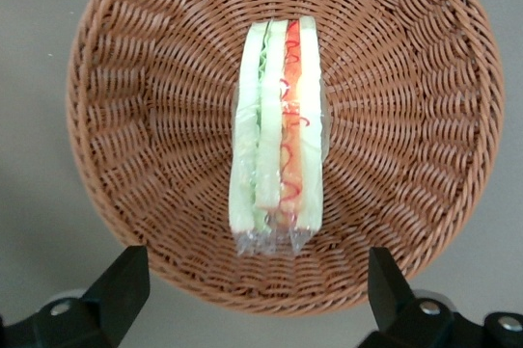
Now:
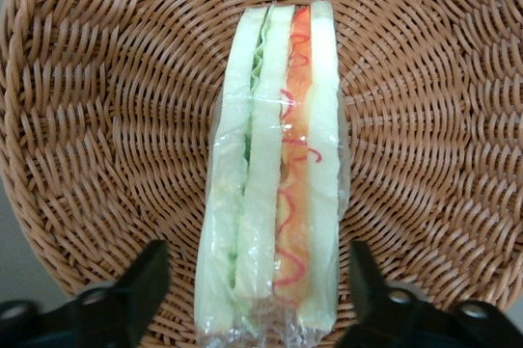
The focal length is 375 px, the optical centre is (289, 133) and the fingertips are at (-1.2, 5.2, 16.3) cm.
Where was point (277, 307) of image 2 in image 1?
[282, 219]
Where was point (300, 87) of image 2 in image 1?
[293, 76]
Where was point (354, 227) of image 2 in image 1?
[339, 188]
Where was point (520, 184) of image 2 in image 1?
[459, 146]
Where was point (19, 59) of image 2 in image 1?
[89, 64]
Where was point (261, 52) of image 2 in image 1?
[264, 54]
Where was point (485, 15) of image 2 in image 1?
[427, 23]
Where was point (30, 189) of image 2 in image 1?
[94, 162]
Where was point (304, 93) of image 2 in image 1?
[296, 81]
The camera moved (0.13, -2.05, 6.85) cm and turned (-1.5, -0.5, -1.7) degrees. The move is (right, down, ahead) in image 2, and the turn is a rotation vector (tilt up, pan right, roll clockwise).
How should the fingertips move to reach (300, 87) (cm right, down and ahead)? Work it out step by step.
In image 1: (293, 76)
Lens distortion: small
Corrected for the turn = (293, 76) rotated by (1.5, 0.5, 1.7) degrees = (298, 66)
Parallax in y = 66 − 87 = -21 px
Pixels from centre = 66 − 133 = -67 px
Depth = (focal length × move down − pixels from centre × move ahead) / parallax = (375 × (-2.05) − (-67) × 6.85) / (-21) = (-768.75 − (-458.95)) / (-21) = -309.8 / (-21) = 14.8 cm
Right of the camera = (x − centre x) × depth / focal length = (300 − 289) × 14.8 / 375 = 0.4 cm
Down from the camera = (y − centre y) × depth / focal length = (87 − 133) × 14.8 / 375 = -1.8 cm
From the fingertips = (right, down, depth) − fingertips = (0.4, -1.8, 14.8) − (-1.2, 5.2, 16.3) = (1.6, -7.0, -1.5) cm
Between the fingers? no
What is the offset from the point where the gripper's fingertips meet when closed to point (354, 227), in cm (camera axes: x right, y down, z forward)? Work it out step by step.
In image 1: (339, 188)
Lens distortion: small
Corrected for the turn = (339, 188) rotated by (1.5, 0.5, 1.7) degrees = (341, 180)
Parallax in y = 180 − 227 = -47 px
Pixels from centre = 180 − 133 = 47 px
Depth = (focal length × move down − pixels from centre × move ahead) / parallax = (375 × (-2.05) − 47 × 6.85) / (-47) = (-768.75 − 321.95) / (-47) = -1090.7 / (-47) = 23.2 cm
Right of the camera = (x − centre x) × depth / focal length = (354 − 289) × 23.2 / 375 = 4.0 cm
Down from the camera = (y − centre y) × depth / focal length = (227 − 133) × 23.2 / 375 = 5.8 cm
From the fingertips = (right, down, depth) − fingertips = (4.0, 5.8, 23.2) − (-1.2, 5.2, 16.3) = (5.2, 0.6, 6.9) cm
Between the fingers? no
